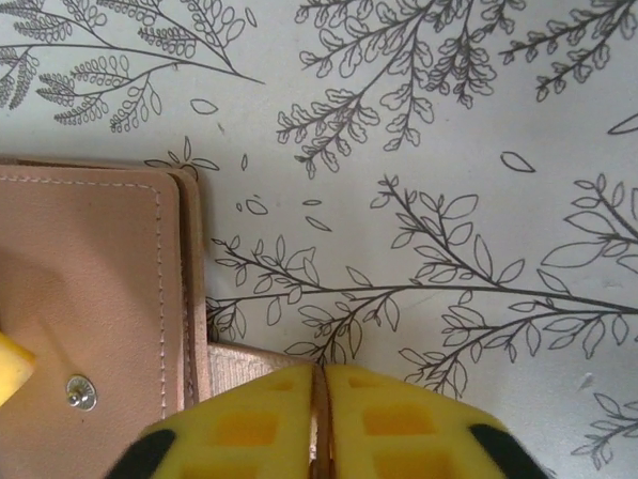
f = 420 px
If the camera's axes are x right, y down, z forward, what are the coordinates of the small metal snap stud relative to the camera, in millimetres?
(-57, 41, 99)
